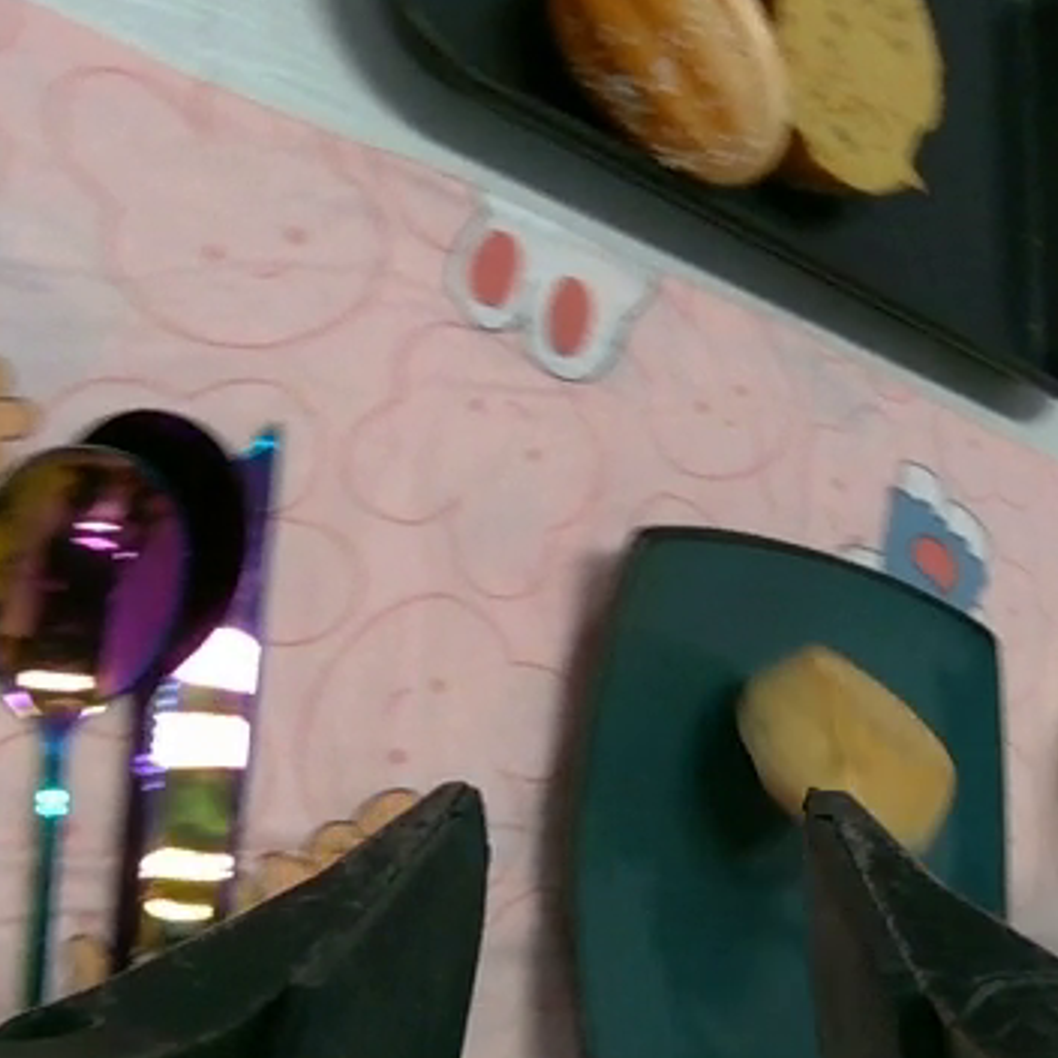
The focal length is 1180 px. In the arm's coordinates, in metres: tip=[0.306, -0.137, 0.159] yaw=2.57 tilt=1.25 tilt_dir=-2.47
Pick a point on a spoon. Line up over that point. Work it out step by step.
Spoon: at (61, 566)
Where the gripper would land: (209, 870)
Gap right in the image ≈ -0.042 m
Gap up in the image ≈ 0.053 m
Image right, in the arm's axes = (cos(yaw), sin(yaw)) = (cos(2.57), sin(2.57)) = (-0.841, 0.541)
Image up, in the arm's axes = (-sin(yaw), cos(yaw)) = (-0.541, -0.841)
Move = gap right * image right + gap up * image up = -0.042 * (-0.841, 0.541) + 0.053 * (-0.541, -0.841) = (0.007, -0.067) m
Goal = tip + move = (0.306, -0.137) + (0.007, -0.067) = (0.313, -0.204) m
Length of the move = sqrt(0.007^2 + (-0.067)^2) = 0.067 m
Lined up already (within 0.02 m)? 0.067 >= 0.02, so no
